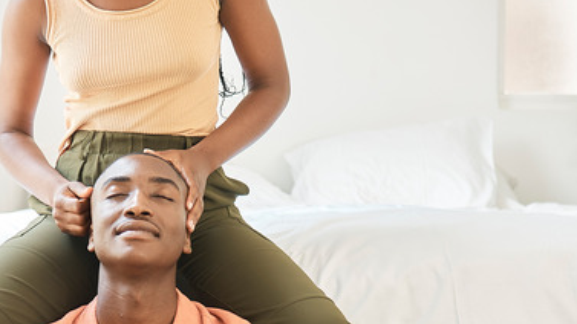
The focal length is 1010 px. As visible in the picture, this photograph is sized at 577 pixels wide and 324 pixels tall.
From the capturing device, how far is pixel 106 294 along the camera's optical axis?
1485 millimetres

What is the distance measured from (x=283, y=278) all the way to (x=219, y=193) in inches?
9.7

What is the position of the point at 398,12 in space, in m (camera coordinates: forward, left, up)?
(3.81, -0.41, 0.55)

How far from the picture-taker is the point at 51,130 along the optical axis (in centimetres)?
347

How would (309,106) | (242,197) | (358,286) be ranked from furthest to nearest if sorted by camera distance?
(309,106) > (242,197) > (358,286)

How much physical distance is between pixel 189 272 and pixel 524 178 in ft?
8.10

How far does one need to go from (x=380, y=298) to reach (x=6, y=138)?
73 cm

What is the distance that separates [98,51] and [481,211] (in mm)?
1015

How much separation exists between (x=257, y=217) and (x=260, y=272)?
59 centimetres

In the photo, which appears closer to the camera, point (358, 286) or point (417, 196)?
point (358, 286)

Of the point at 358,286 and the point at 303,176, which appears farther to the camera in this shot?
the point at 303,176

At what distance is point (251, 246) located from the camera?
1618 mm

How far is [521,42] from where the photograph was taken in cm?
396

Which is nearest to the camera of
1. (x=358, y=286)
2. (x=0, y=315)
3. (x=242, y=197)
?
(x=0, y=315)

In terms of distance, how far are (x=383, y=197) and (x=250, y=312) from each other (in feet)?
5.91

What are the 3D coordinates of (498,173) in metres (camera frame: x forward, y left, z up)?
(3.55, -0.72, -0.04)

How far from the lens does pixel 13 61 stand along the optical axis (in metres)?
1.83

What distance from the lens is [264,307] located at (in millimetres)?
1524

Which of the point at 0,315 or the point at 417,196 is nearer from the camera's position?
the point at 0,315

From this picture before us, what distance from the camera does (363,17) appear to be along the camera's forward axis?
3.79 m

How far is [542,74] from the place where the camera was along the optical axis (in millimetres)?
3967

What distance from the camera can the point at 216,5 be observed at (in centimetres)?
179

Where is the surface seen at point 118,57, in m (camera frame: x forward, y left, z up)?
(1.74, 0.30, 0.18)
